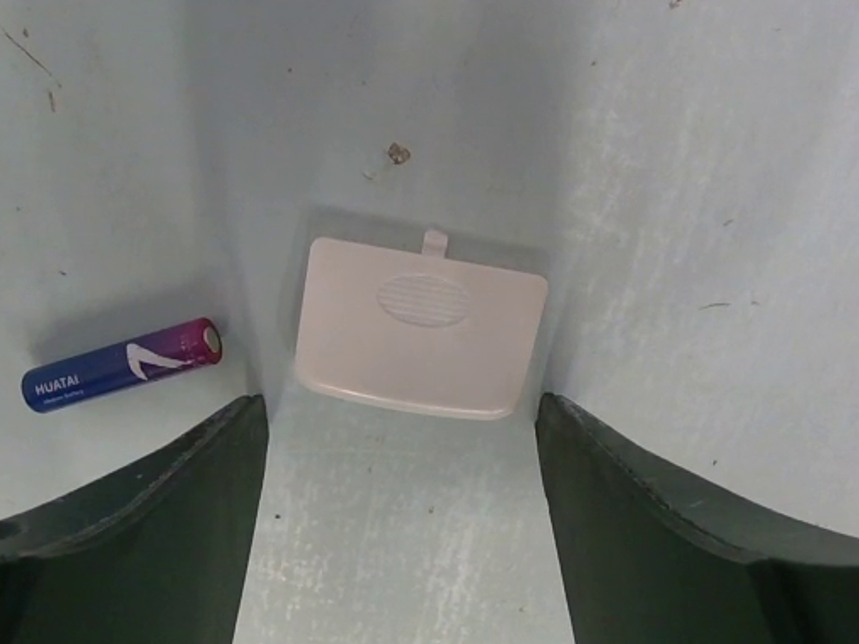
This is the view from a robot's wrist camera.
The image puts the blue-purple battery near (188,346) at a depth of 13.6 centimeters.
The TCP must translate sideways to align with the blue-purple battery, by 4.3 centimeters to the left.
